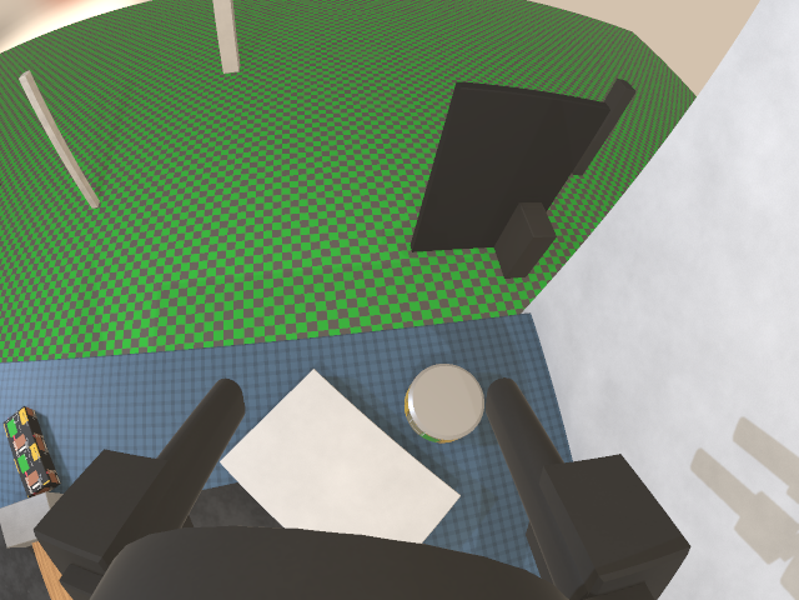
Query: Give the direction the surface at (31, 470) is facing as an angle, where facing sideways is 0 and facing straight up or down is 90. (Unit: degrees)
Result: 90°.
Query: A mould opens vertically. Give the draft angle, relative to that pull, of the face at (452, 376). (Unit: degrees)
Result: 90°.
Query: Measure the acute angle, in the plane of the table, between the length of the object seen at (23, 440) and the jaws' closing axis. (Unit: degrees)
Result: 51°.
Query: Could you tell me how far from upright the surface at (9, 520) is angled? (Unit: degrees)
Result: 90°.
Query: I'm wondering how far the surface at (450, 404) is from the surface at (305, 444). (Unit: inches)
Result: 6.2 in.
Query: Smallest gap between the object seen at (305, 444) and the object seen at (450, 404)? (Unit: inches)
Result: 1.0 in.
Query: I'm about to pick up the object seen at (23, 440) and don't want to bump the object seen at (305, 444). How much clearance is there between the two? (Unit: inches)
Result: 9.1 in.
